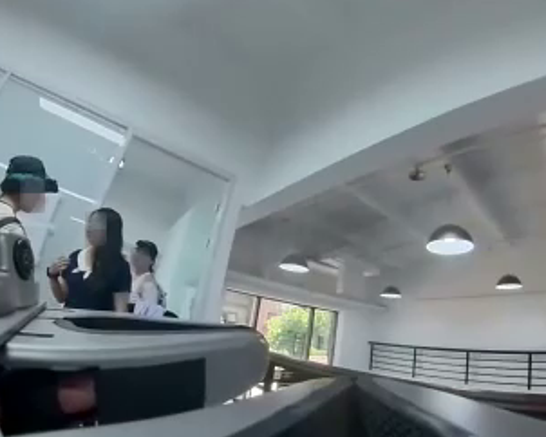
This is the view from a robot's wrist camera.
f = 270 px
Input: If I drew a straight line from the spot at pixel (207, 42) to the railing at (510, 360), how long would it be? Answer in feet.
Output: about 26 ft
Input: If I drew a straight line from the spot at pixel (263, 33) to the spot at pixel (131, 78), how long would it be? Answer in feet.
Output: about 4 ft
Input: If I drew a straight line from the spot at pixel (248, 27) to the spot at pixel (431, 141), how long would it be? Answer in feet.
Output: about 7 ft
Input: If I drew a straight line from the spot at pixel (494, 376) to the spot at pixel (537, 96), how long would it be? Answer in feet.
Output: about 22 ft
Input: Depth of the railing at (510, 360) from the viewer? Answer in feet.
Output: about 13 ft
Input: Now determine: the spot at pixel (207, 42) or the spot at pixel (131, 78), which is farther from the camera?
Output: the spot at pixel (207, 42)
Input: What's the depth of the spot at pixel (494, 376) in this frame? Answer in feet.
Output: about 14 ft
Input: From the camera, how far is the spot at pixel (263, 33)? Answer in feet.
Output: about 8 ft
